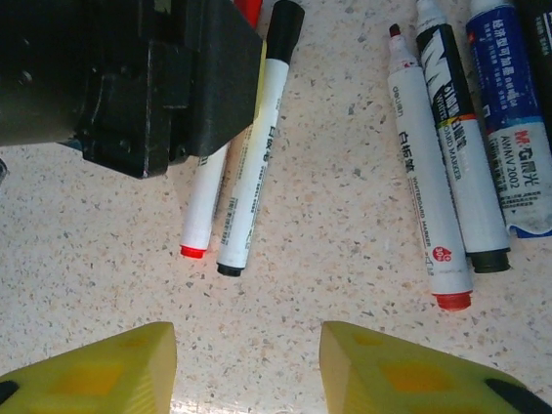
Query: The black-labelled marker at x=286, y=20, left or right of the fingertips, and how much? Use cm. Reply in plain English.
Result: For the fingers to line up with the black-labelled marker at x=286, y=20, the hand should shift 2.1 centimeters to the right.
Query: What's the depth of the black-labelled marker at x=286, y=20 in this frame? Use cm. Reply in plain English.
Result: Looking through the camera, the black-labelled marker at x=286, y=20 is about 19.3 centimeters away.
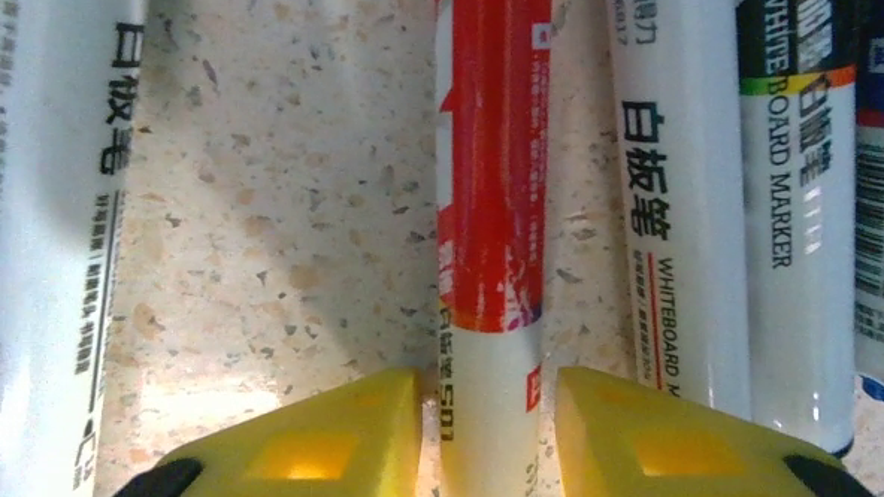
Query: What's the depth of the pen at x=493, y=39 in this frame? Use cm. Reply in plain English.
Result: Looking through the camera, the pen at x=493, y=39 is about 6.7 centimeters away.
